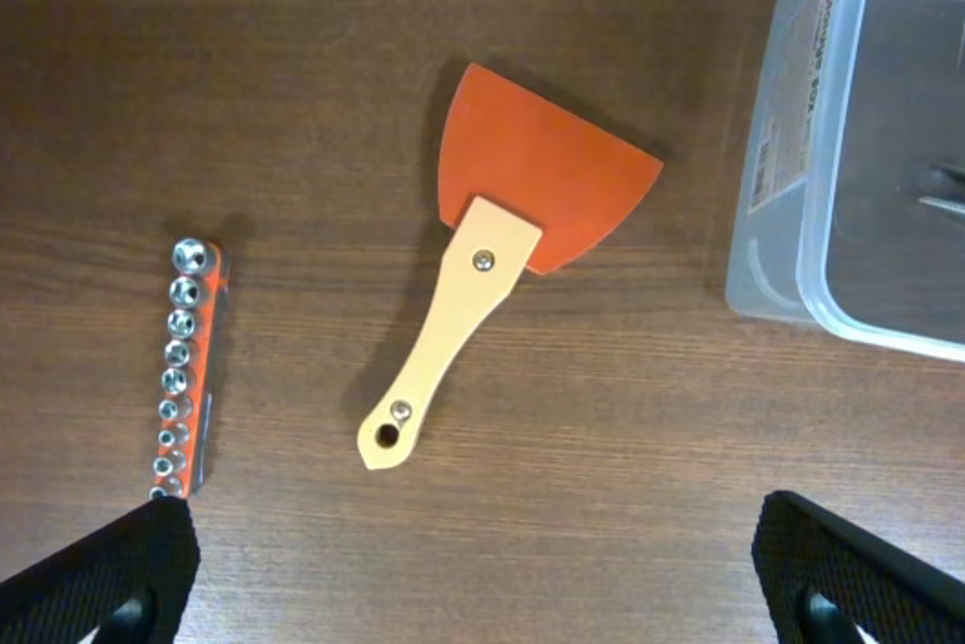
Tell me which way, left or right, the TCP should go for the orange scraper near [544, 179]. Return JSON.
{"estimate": "right"}
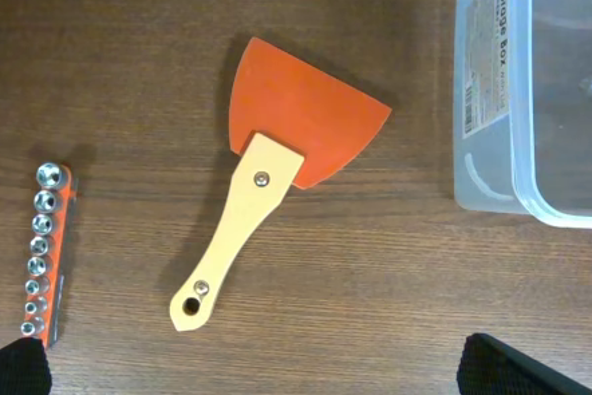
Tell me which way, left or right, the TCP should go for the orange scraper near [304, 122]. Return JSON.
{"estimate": "right"}
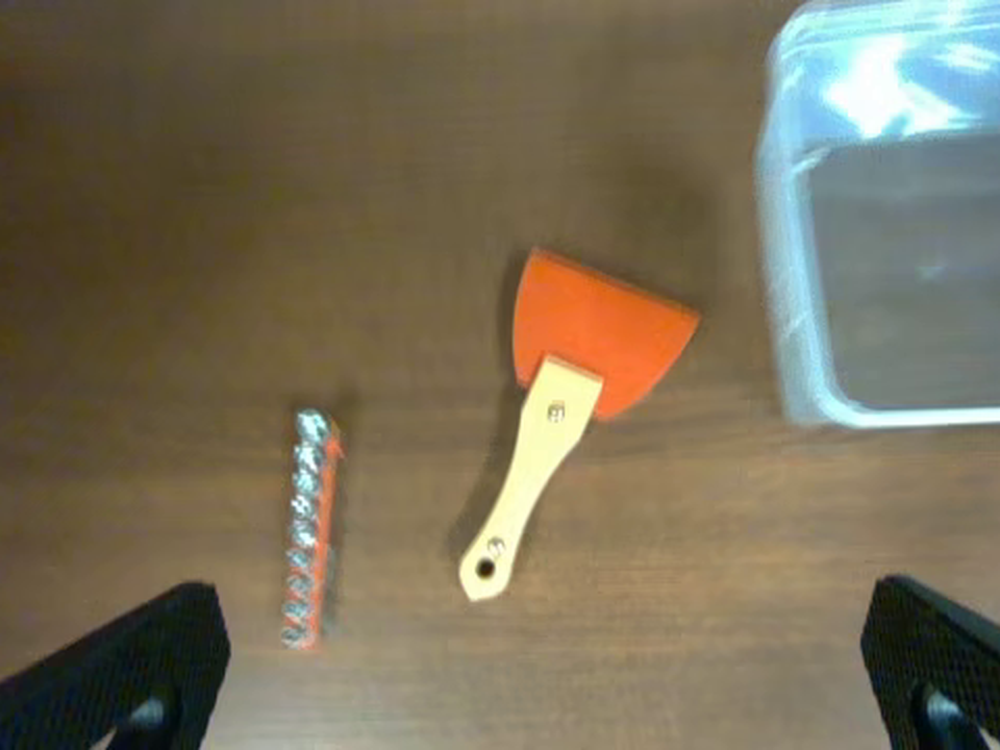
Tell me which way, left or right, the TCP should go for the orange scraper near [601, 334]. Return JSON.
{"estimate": "right"}
